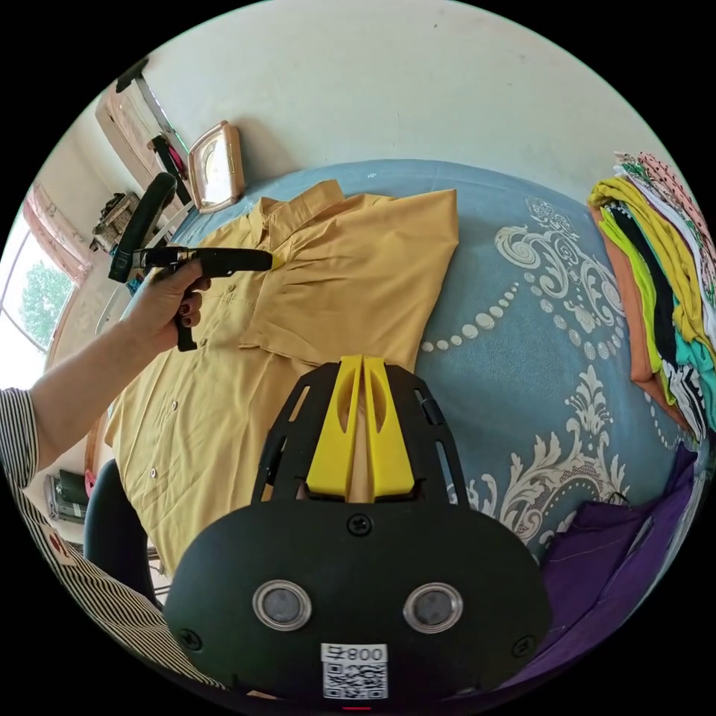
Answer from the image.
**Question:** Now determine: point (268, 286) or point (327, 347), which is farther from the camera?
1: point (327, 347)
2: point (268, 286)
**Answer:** 2

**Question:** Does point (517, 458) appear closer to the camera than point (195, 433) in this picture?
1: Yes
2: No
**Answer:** 1

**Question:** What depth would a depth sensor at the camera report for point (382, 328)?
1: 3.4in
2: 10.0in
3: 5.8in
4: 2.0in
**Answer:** 2

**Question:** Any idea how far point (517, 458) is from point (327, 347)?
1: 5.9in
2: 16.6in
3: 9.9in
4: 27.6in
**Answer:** 3

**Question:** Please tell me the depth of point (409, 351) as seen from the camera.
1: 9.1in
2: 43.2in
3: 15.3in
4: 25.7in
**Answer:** 1

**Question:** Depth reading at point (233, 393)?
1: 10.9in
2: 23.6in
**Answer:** 1

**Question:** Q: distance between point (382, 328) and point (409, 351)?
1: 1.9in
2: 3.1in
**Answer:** 1

